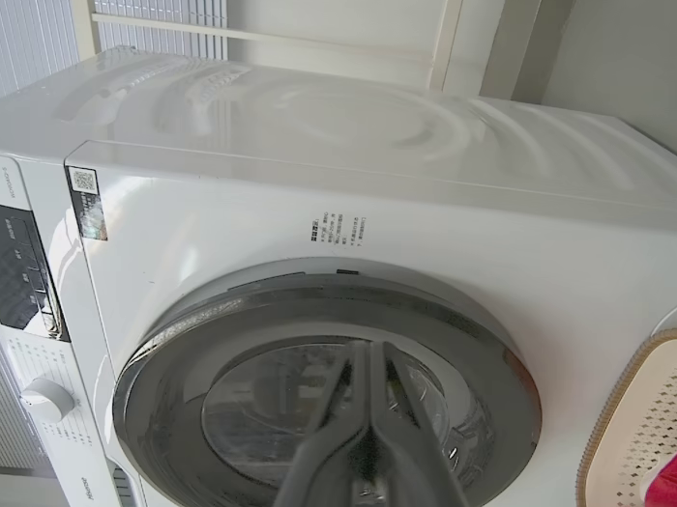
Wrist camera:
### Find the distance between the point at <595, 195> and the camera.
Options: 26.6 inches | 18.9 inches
18.9 inches

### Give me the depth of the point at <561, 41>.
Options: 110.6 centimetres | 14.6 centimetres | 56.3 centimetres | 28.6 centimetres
110.6 centimetres

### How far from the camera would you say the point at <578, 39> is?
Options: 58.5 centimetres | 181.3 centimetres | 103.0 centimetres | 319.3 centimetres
103.0 centimetres

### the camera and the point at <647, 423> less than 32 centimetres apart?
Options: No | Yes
No

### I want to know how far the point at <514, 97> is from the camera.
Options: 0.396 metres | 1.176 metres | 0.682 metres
1.176 metres

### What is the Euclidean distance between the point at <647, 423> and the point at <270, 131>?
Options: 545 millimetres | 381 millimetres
545 millimetres

